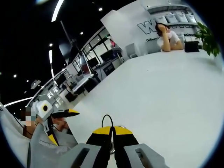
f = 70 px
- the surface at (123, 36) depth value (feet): 7
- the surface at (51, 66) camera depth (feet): 11
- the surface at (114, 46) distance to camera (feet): 8
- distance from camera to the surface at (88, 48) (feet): 13
